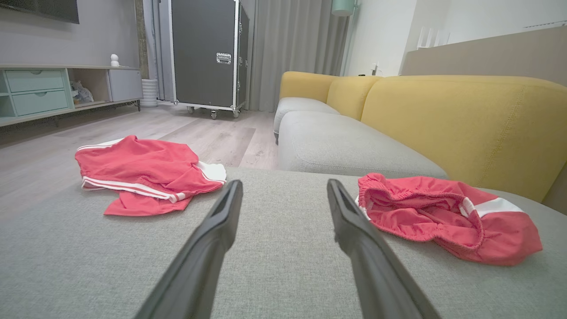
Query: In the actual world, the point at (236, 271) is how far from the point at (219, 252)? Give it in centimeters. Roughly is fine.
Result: 17 centimeters.
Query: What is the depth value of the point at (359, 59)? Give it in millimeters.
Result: 2739 millimeters.
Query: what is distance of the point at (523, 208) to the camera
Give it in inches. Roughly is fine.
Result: 17 inches.
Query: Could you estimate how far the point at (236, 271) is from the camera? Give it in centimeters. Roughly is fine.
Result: 22 centimeters.
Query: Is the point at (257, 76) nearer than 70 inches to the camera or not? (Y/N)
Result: N.
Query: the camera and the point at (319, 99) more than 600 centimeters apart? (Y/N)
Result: N.
